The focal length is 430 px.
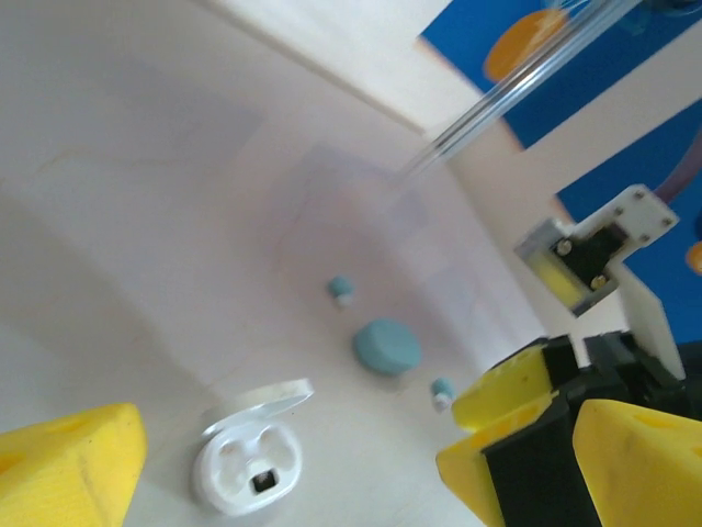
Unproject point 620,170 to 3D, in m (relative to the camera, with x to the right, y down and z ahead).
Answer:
(0.470, -0.161, 0.747)

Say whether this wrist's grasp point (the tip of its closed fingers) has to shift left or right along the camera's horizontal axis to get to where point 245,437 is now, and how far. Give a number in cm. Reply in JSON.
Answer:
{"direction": "left", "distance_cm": 5.6}

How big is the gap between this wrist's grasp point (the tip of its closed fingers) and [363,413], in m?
0.24

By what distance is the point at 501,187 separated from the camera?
880 mm

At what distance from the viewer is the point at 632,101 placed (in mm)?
748

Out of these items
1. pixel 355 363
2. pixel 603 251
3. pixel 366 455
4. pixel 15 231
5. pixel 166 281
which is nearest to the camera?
pixel 603 251

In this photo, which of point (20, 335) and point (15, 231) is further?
point (15, 231)

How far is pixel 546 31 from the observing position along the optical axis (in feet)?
2.60

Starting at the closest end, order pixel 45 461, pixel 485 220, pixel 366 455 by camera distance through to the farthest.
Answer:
pixel 45 461 < pixel 366 455 < pixel 485 220

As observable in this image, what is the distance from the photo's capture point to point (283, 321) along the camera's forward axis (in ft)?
1.03

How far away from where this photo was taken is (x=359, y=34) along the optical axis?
25.67 inches

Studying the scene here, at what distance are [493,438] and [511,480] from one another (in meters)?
0.02

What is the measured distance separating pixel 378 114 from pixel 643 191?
0.64 m

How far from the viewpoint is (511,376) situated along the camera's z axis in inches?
9.46

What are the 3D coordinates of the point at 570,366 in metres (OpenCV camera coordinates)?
(0.118, 0.055, 0.231)

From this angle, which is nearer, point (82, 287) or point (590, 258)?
point (590, 258)

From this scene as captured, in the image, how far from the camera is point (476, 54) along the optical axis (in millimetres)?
780

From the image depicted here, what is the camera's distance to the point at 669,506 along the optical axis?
6.7 cm

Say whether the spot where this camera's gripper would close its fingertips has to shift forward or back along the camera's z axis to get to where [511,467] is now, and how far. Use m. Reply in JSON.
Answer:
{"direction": "forward", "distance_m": 0.070}

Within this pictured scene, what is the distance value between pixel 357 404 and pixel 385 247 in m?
0.21

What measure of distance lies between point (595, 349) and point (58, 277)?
0.877 ft

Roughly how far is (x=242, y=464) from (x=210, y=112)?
1.011 ft

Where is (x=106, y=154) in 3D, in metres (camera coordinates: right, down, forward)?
(-0.162, -0.072, 0.283)

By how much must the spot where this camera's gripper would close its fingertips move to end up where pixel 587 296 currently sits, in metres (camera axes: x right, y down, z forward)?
(0.096, -0.021, 0.083)

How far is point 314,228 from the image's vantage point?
0.41m

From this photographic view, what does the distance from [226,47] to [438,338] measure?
0.40 m
